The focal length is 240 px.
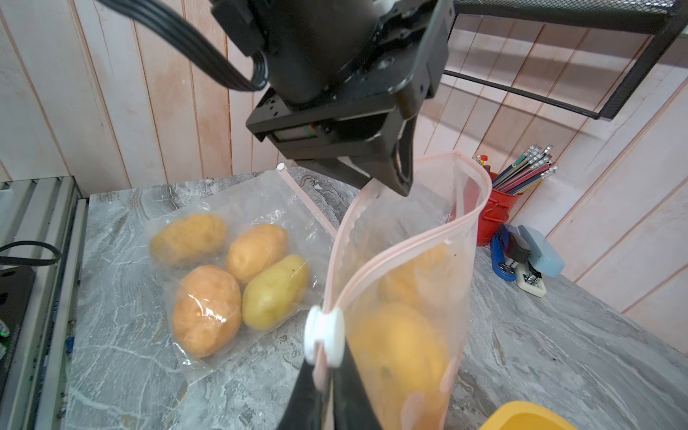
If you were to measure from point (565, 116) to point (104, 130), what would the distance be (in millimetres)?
857

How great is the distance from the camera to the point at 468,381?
27.9 centimetres

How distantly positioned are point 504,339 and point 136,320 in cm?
46.5

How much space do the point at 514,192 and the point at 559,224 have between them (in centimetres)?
13.9

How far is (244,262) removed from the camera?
294 millimetres

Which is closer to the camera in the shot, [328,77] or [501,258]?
[328,77]

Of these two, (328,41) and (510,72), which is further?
(510,72)

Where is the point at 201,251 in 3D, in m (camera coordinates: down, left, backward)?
(0.044, 0.158, -0.295)

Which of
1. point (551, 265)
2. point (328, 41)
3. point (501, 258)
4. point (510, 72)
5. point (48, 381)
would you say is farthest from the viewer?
point (510, 72)

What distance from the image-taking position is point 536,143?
49.2 centimetres

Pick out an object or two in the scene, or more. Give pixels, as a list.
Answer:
- unzipped zipper bag (406, 290)
- flat bag (260, 193)

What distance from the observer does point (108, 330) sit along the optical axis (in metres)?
0.254

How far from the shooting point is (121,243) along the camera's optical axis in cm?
34.5

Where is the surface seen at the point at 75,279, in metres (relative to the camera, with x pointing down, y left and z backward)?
(0.077, 0.309, -0.291)

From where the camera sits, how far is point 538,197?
0.500 meters

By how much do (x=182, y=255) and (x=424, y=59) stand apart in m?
0.301

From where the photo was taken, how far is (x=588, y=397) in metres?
0.290

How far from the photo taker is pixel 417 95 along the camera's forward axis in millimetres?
94
